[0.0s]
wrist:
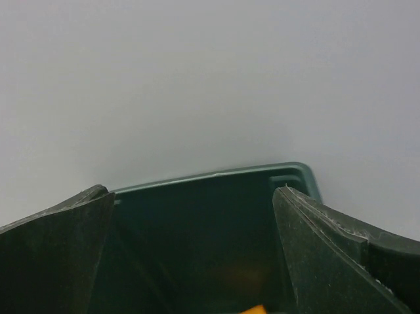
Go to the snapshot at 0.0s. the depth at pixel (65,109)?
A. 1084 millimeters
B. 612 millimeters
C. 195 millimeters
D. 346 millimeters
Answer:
D
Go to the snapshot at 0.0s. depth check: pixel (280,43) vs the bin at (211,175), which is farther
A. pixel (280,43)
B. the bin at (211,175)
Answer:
B
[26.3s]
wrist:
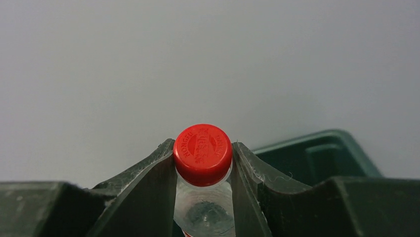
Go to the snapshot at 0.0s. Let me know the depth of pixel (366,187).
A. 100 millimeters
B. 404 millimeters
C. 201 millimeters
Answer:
B
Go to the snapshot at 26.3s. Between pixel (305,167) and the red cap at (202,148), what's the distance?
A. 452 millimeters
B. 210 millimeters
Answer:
B
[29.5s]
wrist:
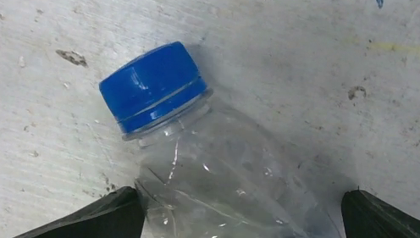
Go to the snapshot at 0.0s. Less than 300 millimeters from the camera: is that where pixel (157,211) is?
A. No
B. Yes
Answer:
A
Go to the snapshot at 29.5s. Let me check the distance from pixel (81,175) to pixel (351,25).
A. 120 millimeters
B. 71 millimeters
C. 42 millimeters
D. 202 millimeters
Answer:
A
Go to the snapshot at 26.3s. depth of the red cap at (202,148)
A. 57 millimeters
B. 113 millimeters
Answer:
B
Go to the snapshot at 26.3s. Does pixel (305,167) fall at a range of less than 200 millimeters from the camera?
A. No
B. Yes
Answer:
A
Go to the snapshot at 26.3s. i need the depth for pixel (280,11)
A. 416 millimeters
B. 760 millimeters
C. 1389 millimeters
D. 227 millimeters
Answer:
D
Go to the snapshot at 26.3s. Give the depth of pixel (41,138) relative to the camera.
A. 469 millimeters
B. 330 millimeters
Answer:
B
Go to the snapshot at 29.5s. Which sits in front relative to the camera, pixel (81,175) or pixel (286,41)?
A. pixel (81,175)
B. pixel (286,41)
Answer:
B
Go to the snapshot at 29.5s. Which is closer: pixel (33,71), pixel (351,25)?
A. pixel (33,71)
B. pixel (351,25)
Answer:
B
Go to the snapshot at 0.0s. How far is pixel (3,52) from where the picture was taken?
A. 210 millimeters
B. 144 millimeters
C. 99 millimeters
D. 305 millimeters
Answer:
D
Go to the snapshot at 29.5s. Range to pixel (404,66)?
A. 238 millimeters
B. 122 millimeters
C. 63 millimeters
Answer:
B
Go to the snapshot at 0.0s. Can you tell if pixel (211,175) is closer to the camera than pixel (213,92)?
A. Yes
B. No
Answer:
B
